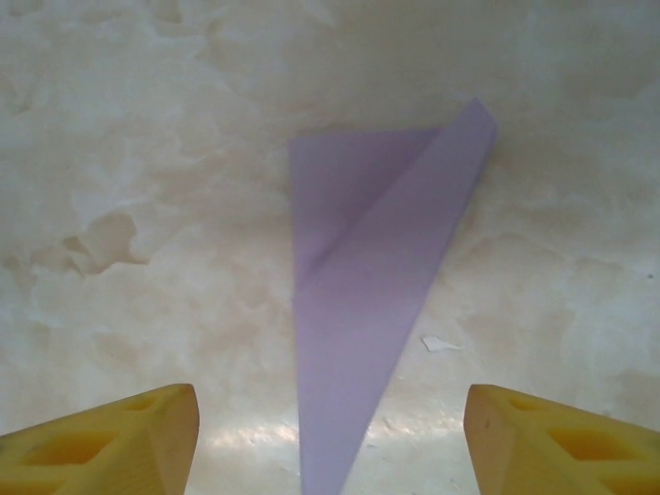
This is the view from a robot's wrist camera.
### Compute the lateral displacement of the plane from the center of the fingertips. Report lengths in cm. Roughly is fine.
2 to the right

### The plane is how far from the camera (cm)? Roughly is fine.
18

